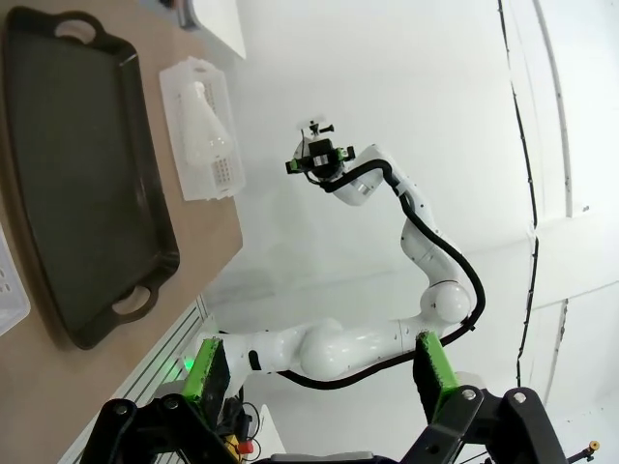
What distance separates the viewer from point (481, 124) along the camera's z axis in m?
1.320

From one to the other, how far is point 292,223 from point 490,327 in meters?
1.142

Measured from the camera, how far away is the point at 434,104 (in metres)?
1.329

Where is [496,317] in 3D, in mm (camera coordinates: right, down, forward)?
(957, 412, 1584)

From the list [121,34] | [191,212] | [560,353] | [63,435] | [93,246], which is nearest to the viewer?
[63,435]

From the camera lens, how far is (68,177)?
349 mm

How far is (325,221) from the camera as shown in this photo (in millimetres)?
1578

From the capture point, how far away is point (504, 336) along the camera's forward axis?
5.290 ft

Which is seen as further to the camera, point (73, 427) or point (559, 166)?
point (559, 166)

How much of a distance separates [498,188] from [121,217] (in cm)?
146.8

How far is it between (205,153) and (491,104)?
4.083ft

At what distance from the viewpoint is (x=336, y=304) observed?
1717 mm

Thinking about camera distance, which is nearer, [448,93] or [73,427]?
[73,427]

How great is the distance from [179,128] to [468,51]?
1.248m

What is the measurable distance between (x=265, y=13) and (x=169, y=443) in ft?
5.203

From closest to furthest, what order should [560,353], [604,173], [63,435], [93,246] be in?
[63,435]
[93,246]
[604,173]
[560,353]

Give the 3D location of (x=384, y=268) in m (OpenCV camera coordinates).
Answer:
(0.352, 0.147, 1.612)

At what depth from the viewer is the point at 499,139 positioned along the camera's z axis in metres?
1.326

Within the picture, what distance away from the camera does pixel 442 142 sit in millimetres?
1373

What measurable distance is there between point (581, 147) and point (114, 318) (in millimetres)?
1840

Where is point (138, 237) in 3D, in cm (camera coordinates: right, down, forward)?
(-25.9, 0.1, 49.0)

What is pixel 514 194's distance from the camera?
1.390 m

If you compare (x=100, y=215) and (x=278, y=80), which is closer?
(x=100, y=215)
